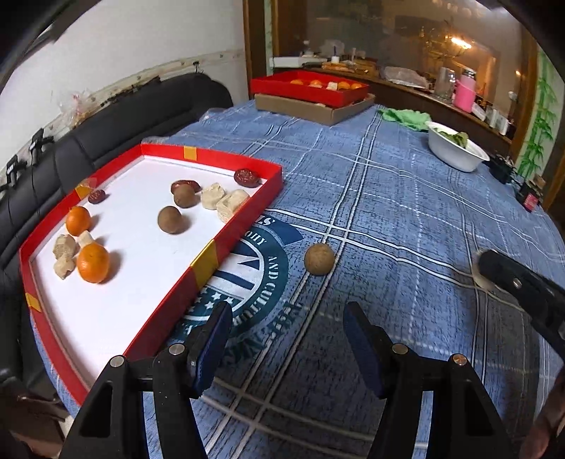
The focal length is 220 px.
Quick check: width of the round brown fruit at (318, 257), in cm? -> The round brown fruit at (318, 257): about 2.2 centimeters.
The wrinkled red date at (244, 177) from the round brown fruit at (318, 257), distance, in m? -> 0.125 meters or so.
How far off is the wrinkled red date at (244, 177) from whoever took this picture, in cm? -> Approximately 21.8 centimeters.
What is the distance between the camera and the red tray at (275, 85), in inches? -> Looks like 15.2 inches.
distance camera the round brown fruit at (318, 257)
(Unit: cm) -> 15.0 centimeters, roughly.
